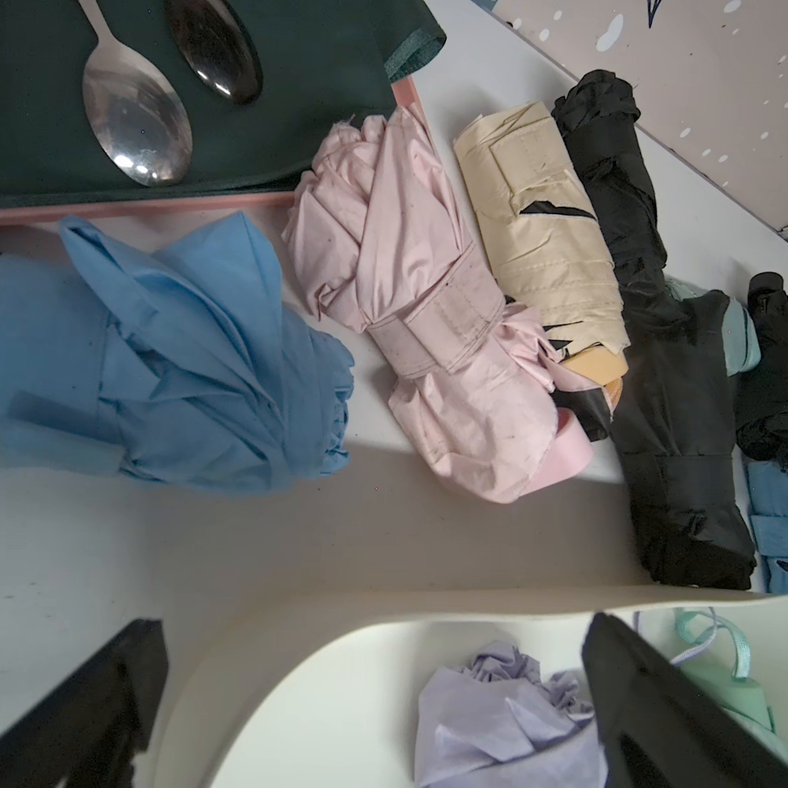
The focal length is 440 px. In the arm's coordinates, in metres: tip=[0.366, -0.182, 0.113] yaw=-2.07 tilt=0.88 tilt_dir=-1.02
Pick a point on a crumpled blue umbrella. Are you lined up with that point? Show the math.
Crumpled blue umbrella: at (135, 368)
Where the gripper would land if lowered vertically: (248, 578)
Gap right in the image: about -0.051 m
Gap up in the image: about 0.060 m
Image right, in the arm's axes = (cos(yaw), sin(yaw)) = (cos(-2.07), sin(-2.07)) = (-0.479, -0.878)
Image up, in the arm's axes = (-sin(yaw), cos(yaw)) = (0.878, -0.479)
Move = gap right * image right + gap up * image up = -0.051 * (-0.479, -0.878) + 0.060 * (0.878, -0.479) = (0.077, 0.016) m
Goal = tip + move = (0.366, -0.182) + (0.077, 0.016) = (0.443, -0.166) m
Distance to move = sqrt(0.077^2 + 0.016^2) = 0.079 m
Lined up (within 0.02 m)? 0.079 >= 0.02, so no
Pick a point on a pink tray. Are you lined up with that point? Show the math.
Pink tray: at (26, 212)
Where the gripper would land if lowered vertically: (248, 578)
Gap right in the image: about -0.090 m
Gap up in the image: about 0.119 m
Image right, in the arm's axes = (cos(yaw), sin(yaw)) = (cos(-2.07), sin(-2.07)) = (-0.479, -0.878)
Image up, in the arm's axes = (-sin(yaw), cos(yaw)) = (0.878, -0.479)
Move = gap right * image right + gap up * image up = -0.090 * (-0.479, -0.878) + 0.119 * (0.878, -0.479) = (0.148, 0.022) m
Goal = tip + move = (0.366, -0.182) + (0.148, 0.022) = (0.514, -0.160) m
Distance to move = sqrt(0.148^2 + 0.022^2) = 0.150 m
Lined up (within 0.02 m)? 0.150 >= 0.02, so no
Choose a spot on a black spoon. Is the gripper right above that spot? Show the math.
Black spoon: at (215, 50)
Where the gripper would land if lowered vertically: (248, 578)
Gap right in the image: about -0.036 m
Gap up in the image: about 0.217 m
Image right, in the arm's axes = (cos(yaw), sin(yaw)) = (cos(-2.07), sin(-2.07)) = (-0.479, -0.878)
Image up, in the arm's axes = (-sin(yaw), cos(yaw)) = (0.878, -0.479)
Move = gap right * image right + gap up * image up = -0.036 * (-0.479, -0.878) + 0.217 * (0.878, -0.479) = (0.208, -0.072) m
Goal = tip + move = (0.366, -0.182) + (0.208, -0.072) = (0.574, -0.254) m
Distance to move = sqrt(0.208^2 + (-0.072)^2) = 0.220 m
Lined up (within 0.02 m)? 0.220 >= 0.02, so no
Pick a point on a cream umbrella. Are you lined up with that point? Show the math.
Cream umbrella: at (538, 226)
Where the gripper would land if lowered vertically: (248, 578)
Gap right in the image: about 0.142 m
Gap up in the image: about 0.173 m
Image right, in the arm's axes = (cos(yaw), sin(yaw)) = (cos(-2.07), sin(-2.07)) = (-0.479, -0.878)
Image up, in the arm's axes = (-sin(yaw), cos(yaw)) = (0.878, -0.479)
Move = gap right * image right + gap up * image up = 0.142 * (-0.479, -0.878) + 0.173 * (0.878, -0.479) = (0.084, -0.208) m
Goal = tip + move = (0.366, -0.182) + (0.084, -0.208) = (0.450, -0.390) m
Distance to move = sqrt(0.084^2 + (-0.208)^2) = 0.224 m
Lined up (within 0.02 m)? 0.224 >= 0.02, so no
